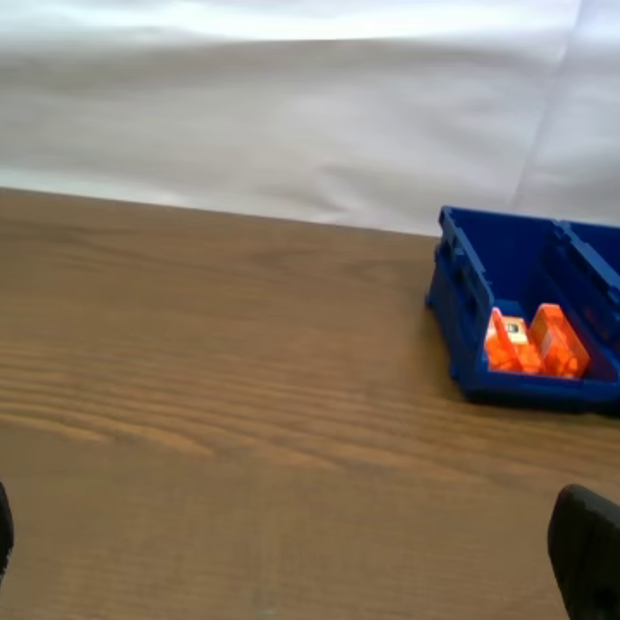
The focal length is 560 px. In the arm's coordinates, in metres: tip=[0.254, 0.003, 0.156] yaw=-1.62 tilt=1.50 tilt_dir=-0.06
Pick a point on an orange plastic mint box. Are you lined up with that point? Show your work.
Orange plastic mint box: at (512, 352)
Where the gripper would land if it went straight down: below the image
Error right in the image: about 0.165 m
Error up in the image: about 0.261 m
Image right, in the arm's axes = (cos(yaw), sin(yaw)) = (cos(-1.62), sin(-1.62)) = (-0.049, -0.999)
Image up, in the arm's axes = (-sin(yaw), cos(yaw)) = (0.999, -0.049)
Move = error right * image right + error up * image up = 0.165 * (-0.049, -0.999) + 0.261 * (0.999, -0.049) = (0.253, -0.178) m
Target = tip + move = (0.254, 0.003) + (0.253, -0.178) = (0.507, -0.175) m
Distance to move = sqrt(0.253^2 + (-0.178)^2) = 0.309 m
Lined up (within 0.02 m)? 0.309 >= 0.02, so no
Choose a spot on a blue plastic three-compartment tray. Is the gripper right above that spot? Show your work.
Blue plastic three-compartment tray: at (515, 260)
Where the gripper would land if it went straight down: below the image
Error right in the image: about 0.197 m
Error up in the image: about 0.374 m
Image right, in the arm's axes = (cos(yaw), sin(yaw)) = (cos(-1.62), sin(-1.62)) = (-0.049, -0.999)
Image up, in the arm's axes = (-sin(yaw), cos(yaw)) = (0.999, -0.049)
Move = error right * image right + error up * image up = 0.197 * (-0.049, -0.999) + 0.374 * (0.999, -0.049) = (0.364, -0.215) m
Target = tip + move = (0.254, 0.003) + (0.364, -0.215) = (0.618, -0.212) m
Distance to move = sqrt(0.364^2 + (-0.215)^2) = 0.423 m
Lined up (within 0.02 m)? 0.423 >= 0.02, so no
